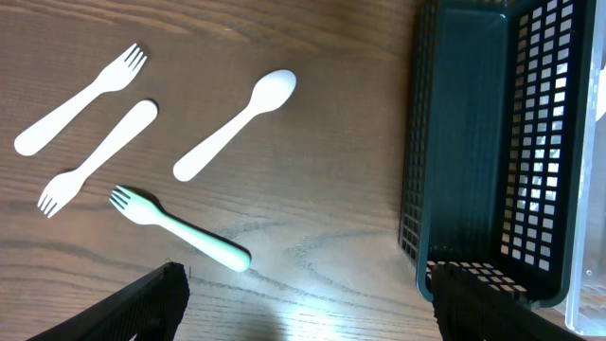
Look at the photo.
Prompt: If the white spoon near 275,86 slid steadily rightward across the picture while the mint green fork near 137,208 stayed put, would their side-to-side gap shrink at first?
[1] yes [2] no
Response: [2] no

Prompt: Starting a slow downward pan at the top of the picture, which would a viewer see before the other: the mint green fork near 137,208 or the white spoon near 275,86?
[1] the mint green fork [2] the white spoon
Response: [2] the white spoon

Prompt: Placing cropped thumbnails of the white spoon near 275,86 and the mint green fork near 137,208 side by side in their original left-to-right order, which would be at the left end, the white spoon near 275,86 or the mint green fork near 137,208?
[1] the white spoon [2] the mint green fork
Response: [2] the mint green fork

